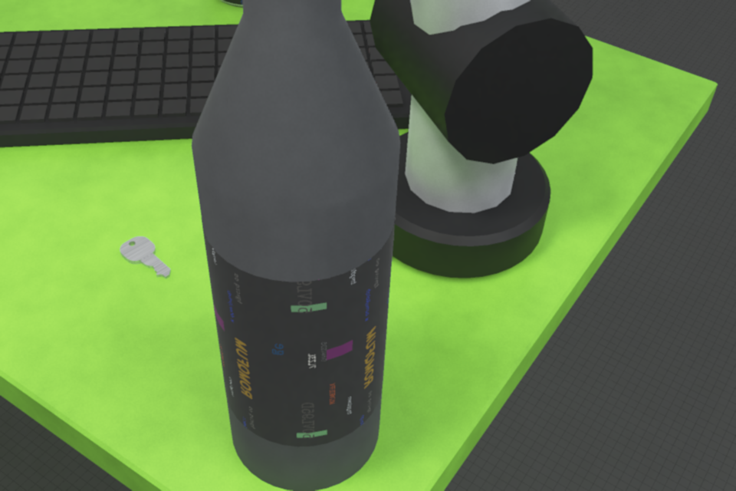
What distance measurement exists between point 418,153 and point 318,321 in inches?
7.70

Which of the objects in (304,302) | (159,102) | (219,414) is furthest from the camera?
(159,102)

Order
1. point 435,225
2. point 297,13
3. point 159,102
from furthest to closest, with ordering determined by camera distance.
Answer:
point 159,102, point 435,225, point 297,13

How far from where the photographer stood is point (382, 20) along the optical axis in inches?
19.00

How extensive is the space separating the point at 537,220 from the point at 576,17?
2077 mm

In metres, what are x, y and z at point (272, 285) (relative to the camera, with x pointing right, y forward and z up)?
(-0.035, 0.324, -0.015)

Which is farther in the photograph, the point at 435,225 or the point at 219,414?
the point at 435,225

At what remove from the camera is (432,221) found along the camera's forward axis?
514 millimetres

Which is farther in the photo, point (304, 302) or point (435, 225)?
point (435, 225)

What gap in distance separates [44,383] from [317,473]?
0.159m

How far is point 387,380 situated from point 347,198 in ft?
0.649

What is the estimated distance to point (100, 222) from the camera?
555mm

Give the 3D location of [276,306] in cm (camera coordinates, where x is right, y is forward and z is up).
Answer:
(-3.4, 33.2, -2.3)

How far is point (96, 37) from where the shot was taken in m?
0.673

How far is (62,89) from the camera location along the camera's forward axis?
0.625m

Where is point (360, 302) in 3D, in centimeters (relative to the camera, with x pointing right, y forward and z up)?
(-0.3, 34.4, -2.2)

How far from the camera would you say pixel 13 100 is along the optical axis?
61.3 centimetres

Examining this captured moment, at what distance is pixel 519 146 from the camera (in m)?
0.476

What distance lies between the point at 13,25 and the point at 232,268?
1.601ft

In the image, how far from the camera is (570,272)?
53.7cm

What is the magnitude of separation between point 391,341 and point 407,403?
0.042 metres

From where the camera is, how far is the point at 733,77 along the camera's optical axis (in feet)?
7.415

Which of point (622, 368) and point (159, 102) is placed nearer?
point (159, 102)
